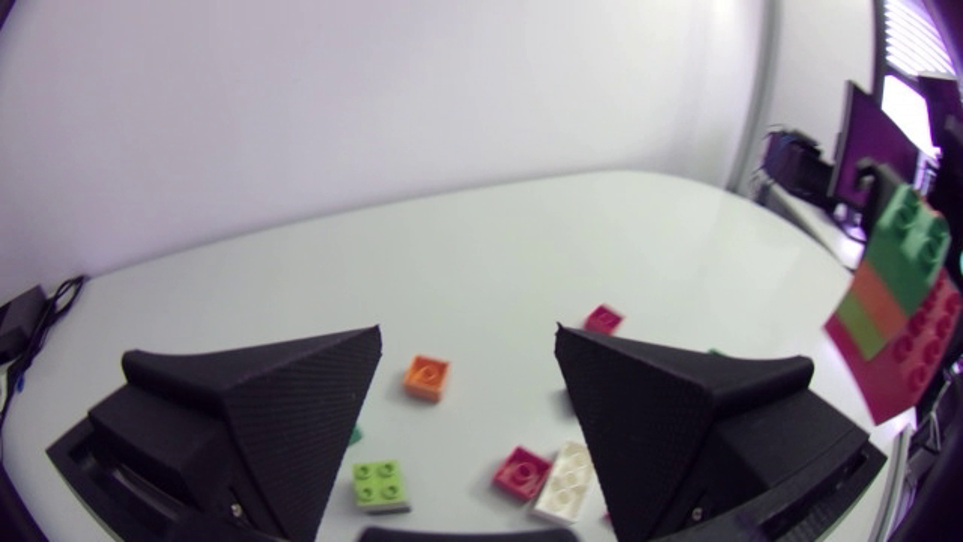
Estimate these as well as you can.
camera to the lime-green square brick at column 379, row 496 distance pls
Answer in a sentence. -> I'd say 16.6 centimeters.
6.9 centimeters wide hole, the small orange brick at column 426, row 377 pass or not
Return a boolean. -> True
